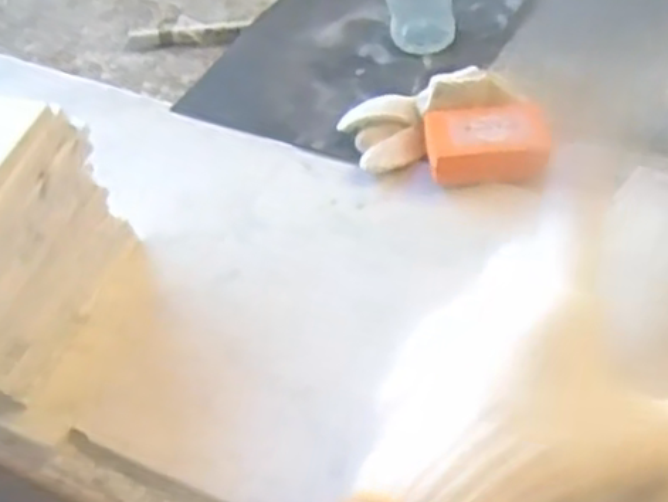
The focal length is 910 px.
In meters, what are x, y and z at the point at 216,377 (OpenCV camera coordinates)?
(-0.077, 0.085, 0.624)

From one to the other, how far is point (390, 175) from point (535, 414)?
0.43 meters

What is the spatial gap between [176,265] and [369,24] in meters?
0.32

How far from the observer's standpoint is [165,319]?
2.166 ft

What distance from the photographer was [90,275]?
668mm

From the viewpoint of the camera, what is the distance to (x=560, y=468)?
289 mm

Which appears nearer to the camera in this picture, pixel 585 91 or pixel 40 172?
pixel 40 172

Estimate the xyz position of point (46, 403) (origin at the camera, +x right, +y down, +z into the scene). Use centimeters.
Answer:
(-18.8, 10.2, 63.3)

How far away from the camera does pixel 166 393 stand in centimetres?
62.4

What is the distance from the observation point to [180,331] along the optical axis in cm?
65.2

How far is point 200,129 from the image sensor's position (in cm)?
78.3

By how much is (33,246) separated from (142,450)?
147 millimetres

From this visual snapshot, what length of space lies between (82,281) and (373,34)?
355 mm

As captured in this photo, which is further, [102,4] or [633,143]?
[102,4]

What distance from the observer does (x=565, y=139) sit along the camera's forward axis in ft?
2.31

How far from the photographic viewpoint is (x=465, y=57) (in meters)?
0.81

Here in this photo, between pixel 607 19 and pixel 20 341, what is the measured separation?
1.842 ft

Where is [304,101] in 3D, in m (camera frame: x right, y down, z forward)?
(-0.023, -0.126, 0.784)

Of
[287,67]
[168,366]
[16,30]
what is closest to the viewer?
[168,366]

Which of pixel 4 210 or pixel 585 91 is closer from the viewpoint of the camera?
pixel 4 210

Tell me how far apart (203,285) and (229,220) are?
6.3cm

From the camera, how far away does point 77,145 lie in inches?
24.86

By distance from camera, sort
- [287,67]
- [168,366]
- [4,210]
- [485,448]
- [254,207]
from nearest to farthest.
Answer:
[485,448]
[4,210]
[168,366]
[254,207]
[287,67]
